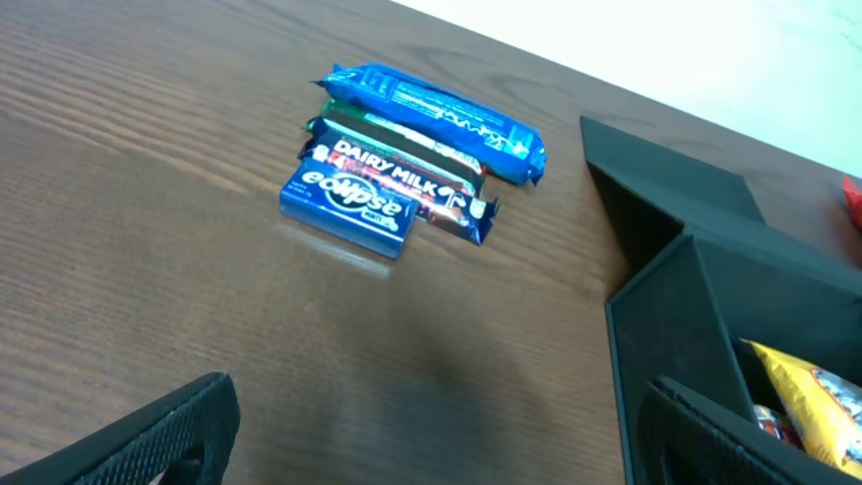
Relative to the gripper's fingertips, which is closer, the blue wrapper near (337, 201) or the shiny blue foil packet near (393, 94)?
the blue wrapper
In camera depth, does carrying the shiny blue foil packet near (393, 94) to the yellow crinkly packet near (822, 399) take it farther from the lens or closer to the lens?
closer
Horizontally in the image, is the yellow crinkly packet near (822, 399) on the left or the right of the shiny blue foil packet near (393, 94)?
right
With respect to the yellow crinkly packet near (822, 399), does the shiny blue foil packet near (393, 94) appear down or up in the frame?
up
